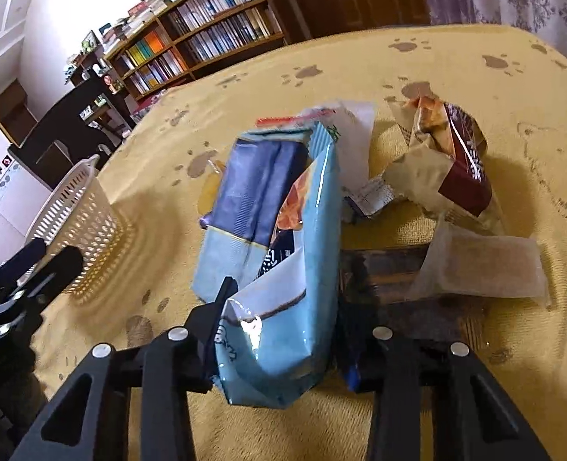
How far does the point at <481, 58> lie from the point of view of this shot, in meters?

0.206 meters

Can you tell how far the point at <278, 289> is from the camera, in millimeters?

90 millimeters

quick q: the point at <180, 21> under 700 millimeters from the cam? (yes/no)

no

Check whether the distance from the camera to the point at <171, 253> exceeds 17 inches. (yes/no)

no

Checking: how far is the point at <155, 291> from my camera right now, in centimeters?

19.9 centimeters

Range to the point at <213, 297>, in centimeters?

15.1 centimeters

